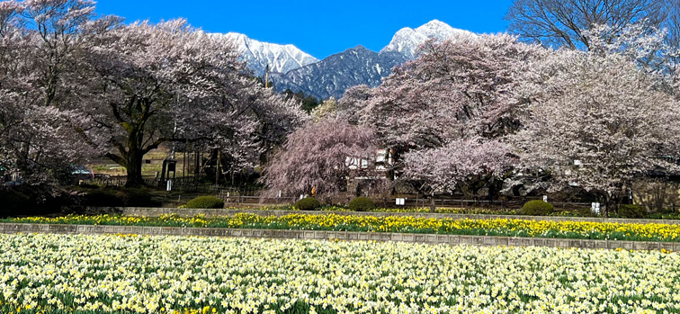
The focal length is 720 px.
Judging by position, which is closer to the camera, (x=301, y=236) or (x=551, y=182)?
(x=301, y=236)

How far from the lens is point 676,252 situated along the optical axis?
13618mm

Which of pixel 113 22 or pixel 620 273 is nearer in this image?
pixel 620 273

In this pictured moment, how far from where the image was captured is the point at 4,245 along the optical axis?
15.3 m

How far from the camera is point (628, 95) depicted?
89.0 ft

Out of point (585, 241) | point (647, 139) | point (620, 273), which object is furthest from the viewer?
point (647, 139)

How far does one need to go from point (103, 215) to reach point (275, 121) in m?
19.5

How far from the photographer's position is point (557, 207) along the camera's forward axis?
2694 cm

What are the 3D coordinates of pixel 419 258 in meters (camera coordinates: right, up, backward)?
(1.39, -1.75, -12.45)

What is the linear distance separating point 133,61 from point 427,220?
22114 millimetres

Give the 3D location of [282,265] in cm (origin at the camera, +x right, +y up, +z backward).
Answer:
(-87, -169, -1155)

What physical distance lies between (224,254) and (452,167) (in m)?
19.3

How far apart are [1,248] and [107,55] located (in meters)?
23.1

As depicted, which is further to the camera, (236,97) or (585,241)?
(236,97)

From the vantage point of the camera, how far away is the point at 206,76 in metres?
39.4

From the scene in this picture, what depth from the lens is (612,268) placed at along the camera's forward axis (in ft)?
36.0

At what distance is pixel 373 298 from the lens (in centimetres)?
866

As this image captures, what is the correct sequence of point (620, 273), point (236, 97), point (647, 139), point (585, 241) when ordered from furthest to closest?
point (236, 97)
point (647, 139)
point (585, 241)
point (620, 273)

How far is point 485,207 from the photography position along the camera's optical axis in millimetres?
27419

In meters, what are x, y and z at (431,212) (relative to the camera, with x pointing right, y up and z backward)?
(3.19, -1.93, -24.91)

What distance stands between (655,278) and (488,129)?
25.3 metres

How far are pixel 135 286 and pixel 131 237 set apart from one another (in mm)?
7663

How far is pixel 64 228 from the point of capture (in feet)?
62.5
